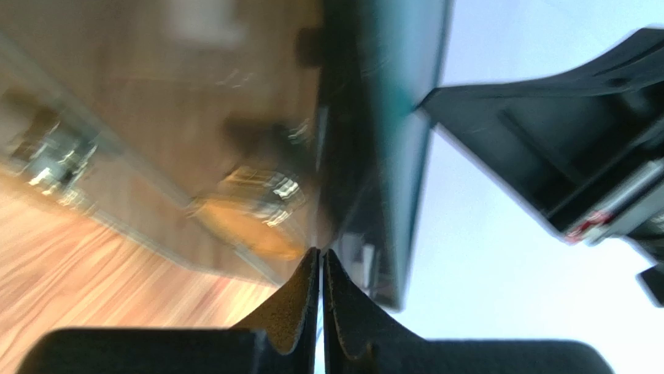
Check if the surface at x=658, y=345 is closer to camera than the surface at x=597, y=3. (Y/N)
N.
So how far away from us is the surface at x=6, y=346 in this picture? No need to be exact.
0.17m.
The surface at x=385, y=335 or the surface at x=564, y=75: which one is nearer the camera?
The surface at x=385, y=335.
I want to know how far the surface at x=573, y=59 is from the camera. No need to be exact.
0.46m.
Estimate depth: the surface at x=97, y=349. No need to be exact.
0.03m.
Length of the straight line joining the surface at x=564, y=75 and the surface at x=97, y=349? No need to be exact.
0.21m.
